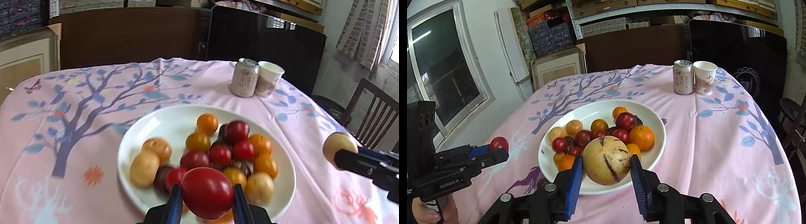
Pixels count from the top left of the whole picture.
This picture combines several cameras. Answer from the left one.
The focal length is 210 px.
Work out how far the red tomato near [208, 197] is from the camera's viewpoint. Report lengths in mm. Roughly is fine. That's 109 mm.
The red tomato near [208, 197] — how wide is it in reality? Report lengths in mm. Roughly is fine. 29 mm wide.
